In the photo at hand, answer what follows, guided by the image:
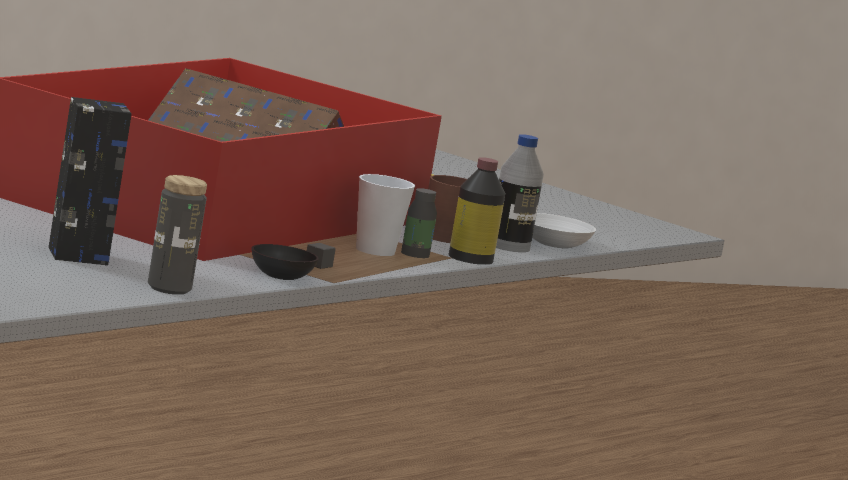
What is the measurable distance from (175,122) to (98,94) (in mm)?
127

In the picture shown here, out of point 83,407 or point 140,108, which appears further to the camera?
point 83,407

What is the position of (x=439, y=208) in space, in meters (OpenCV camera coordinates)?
(0.023, -0.048, 4.989)

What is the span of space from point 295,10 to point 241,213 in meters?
3.06

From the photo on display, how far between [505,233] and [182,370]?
1.86 metres

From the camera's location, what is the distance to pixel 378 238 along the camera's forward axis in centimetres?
481.7

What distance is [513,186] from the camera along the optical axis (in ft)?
16.39

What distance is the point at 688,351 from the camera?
7.68m

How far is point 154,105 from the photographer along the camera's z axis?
5113mm

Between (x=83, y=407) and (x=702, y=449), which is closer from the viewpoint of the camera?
(x=83, y=407)

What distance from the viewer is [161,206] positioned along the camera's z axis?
14.323 ft

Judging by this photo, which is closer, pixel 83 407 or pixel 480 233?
pixel 480 233

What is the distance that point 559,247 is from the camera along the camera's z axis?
16.717ft

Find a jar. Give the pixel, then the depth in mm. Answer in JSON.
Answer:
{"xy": [177, 235], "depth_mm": 4358}

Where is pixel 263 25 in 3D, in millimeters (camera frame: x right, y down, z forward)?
(-371, -496, 7638)

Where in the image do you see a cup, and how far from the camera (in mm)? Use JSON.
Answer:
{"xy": [381, 213], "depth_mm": 4805}

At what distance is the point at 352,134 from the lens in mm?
4862

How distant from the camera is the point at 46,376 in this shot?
6525mm

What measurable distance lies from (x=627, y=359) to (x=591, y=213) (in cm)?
211.7
